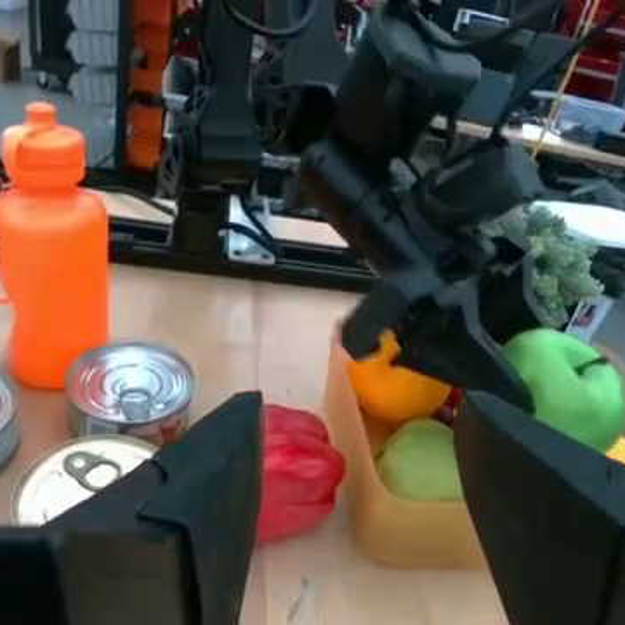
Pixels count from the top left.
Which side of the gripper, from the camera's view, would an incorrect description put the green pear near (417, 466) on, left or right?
left

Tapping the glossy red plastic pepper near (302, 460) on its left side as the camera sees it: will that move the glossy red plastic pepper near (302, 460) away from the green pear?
no

